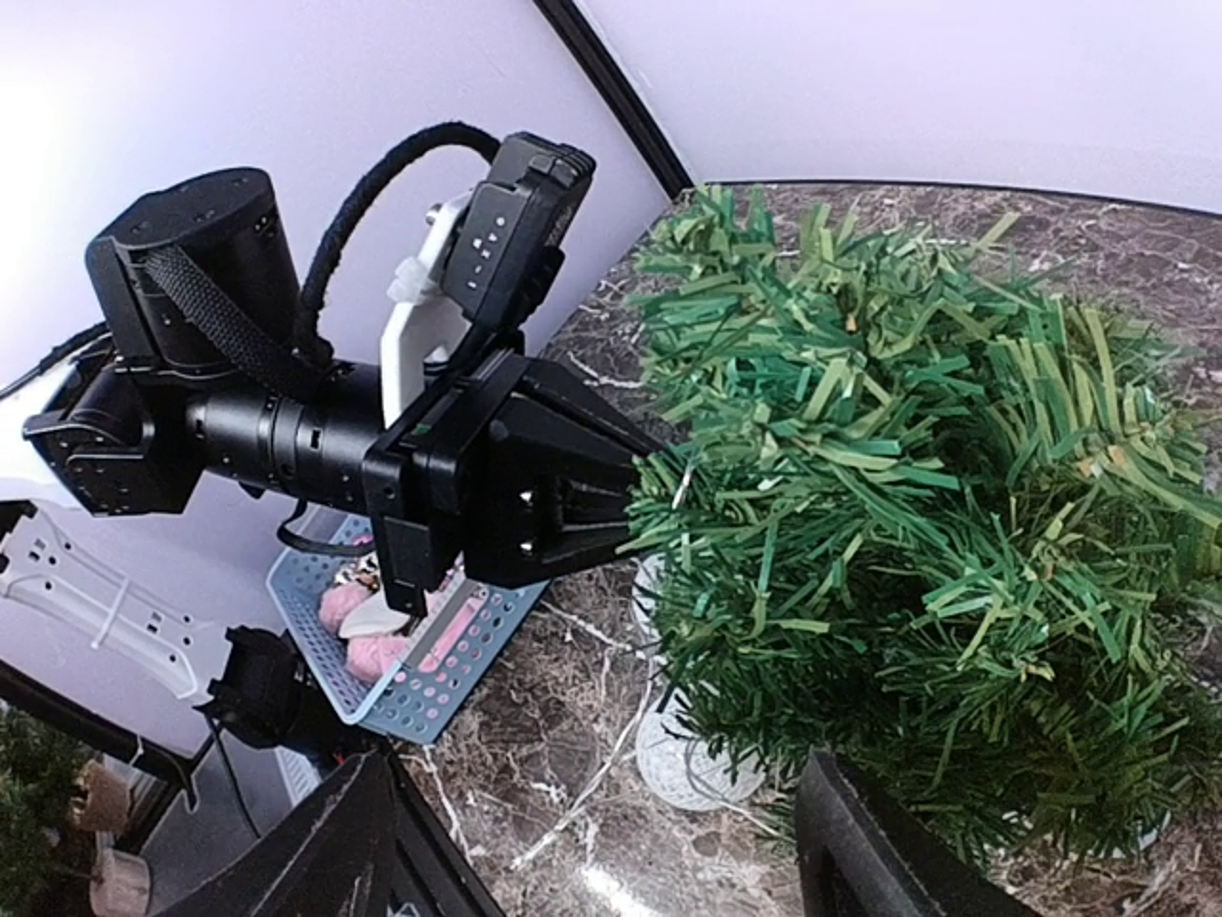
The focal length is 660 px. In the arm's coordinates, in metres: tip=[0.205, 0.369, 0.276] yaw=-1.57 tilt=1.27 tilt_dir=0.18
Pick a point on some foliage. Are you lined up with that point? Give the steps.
Foliage: at (917, 497)
Spot straight below the gripper: (876, 887)
Gap right in the image ≈ 0.059 m
Gap up in the image ≈ 0.033 m
Image right, in the arm's axes = (cos(yaw), sin(yaw)) = (cos(-1.57), sin(-1.57)) = (0.001, -1.000)
Image up, in the arm's axes = (-sin(yaw), cos(yaw)) = (1.000, 0.001)
Move = gap right × image right + gap up × image up = 0.059 × (0.001, -1.000) + 0.033 × (1.000, 0.001) = (0.033, -0.059) m
Target = tip + move = (0.205, 0.369) + (0.033, -0.059) = (0.238, 0.310) m
Length of the move = √(0.033² + (-0.059)²) = 0.068 m
Lined up (within 0.02 m)? 0.068 ≥ 0.02, so no
